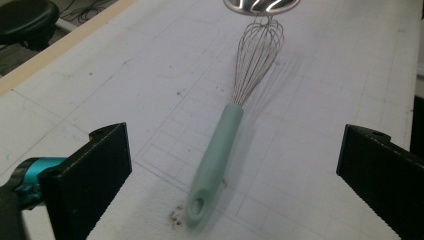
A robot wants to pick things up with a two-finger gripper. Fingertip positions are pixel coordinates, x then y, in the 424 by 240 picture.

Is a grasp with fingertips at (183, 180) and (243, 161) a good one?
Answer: Yes

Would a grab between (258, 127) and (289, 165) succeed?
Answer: No

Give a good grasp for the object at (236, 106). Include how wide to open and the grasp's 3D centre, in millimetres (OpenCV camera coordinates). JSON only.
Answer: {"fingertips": [[196, 155], [238, 168]], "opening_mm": 46, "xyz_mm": [5, 43, 224]}

